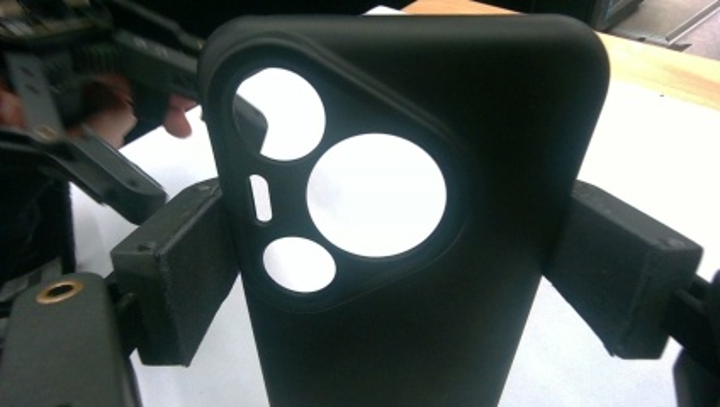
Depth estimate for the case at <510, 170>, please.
3.1 in
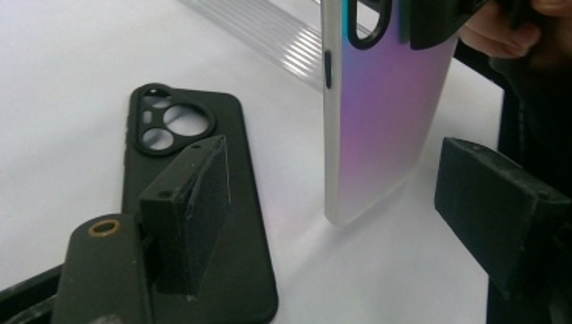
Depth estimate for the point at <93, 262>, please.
2.5 in
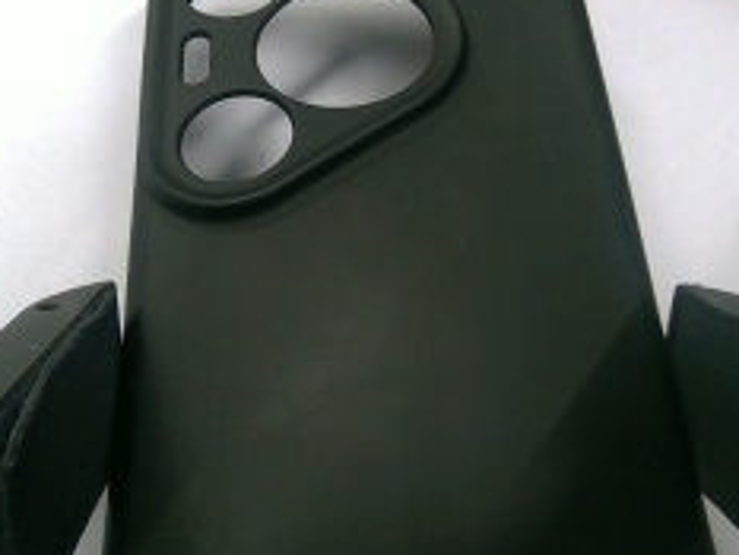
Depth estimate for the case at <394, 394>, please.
3.4 in
